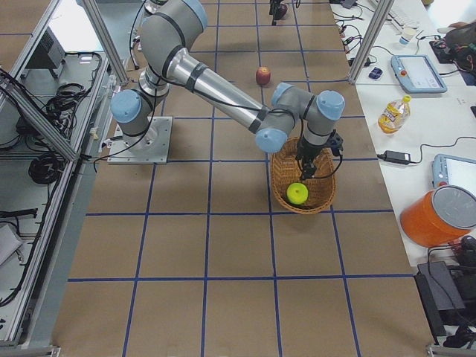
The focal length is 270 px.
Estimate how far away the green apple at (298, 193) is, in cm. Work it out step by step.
Real size: about 7.8 cm
Endpoints: (287, 193), (308, 193)
Size in pixels = 308 - 287 = 21 px
Distance = focal length * real size / size in pixels = 270 * 7.8 / 21 = 100.3 cm
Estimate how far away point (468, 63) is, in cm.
172.2
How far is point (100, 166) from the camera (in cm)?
117.6
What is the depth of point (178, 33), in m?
0.713
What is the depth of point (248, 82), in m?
1.415
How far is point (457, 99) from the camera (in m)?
1.452
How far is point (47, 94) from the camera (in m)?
2.289
